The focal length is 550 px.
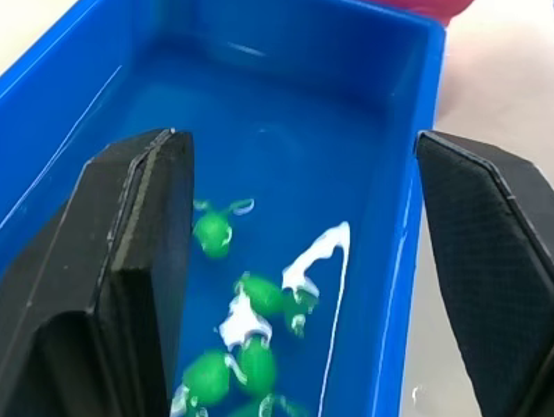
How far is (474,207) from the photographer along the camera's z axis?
7.4 centimetres

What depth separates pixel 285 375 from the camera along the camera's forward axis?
0.744 ft

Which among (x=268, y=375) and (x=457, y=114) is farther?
(x=457, y=114)

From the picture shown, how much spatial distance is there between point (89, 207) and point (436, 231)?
0.178ft

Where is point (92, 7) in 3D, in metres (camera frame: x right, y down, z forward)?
(-0.091, -0.099, 0.262)

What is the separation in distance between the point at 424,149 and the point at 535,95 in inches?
15.13

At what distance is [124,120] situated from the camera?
30.7 cm

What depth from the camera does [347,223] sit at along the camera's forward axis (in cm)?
28.6

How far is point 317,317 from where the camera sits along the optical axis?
246mm

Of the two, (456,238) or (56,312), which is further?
(456,238)

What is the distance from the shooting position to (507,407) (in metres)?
0.067

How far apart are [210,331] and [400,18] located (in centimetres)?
20.4

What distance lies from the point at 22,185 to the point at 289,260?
13.0 centimetres

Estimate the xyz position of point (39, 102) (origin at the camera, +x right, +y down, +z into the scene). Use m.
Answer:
(-0.107, -0.048, 0.242)

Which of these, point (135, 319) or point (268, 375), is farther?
point (268, 375)

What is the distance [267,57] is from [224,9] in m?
0.040

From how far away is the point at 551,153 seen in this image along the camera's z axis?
0.386 metres

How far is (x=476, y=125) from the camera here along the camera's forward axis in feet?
1.265

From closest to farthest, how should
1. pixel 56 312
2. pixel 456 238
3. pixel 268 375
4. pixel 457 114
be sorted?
pixel 56 312 < pixel 456 238 < pixel 268 375 < pixel 457 114

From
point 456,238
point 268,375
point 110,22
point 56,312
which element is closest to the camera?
point 56,312

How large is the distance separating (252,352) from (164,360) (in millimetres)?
163

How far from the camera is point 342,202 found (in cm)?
29.7

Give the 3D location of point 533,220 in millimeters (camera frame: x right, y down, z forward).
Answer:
(30, 1, 64)
